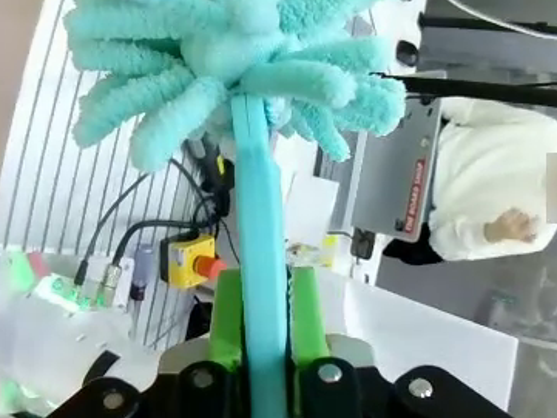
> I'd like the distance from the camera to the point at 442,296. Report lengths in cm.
I'd estimate 258.0 centimeters.
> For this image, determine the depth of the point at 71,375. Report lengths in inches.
The depth is 23.5 inches.
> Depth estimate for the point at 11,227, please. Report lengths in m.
The camera is 0.659 meters from the point at 11,227.
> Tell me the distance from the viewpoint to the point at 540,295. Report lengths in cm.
The depth is 233.7 centimeters.
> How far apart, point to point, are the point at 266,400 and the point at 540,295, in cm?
About 254.0 centimeters, straight-line.
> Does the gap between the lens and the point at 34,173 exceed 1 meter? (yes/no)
no
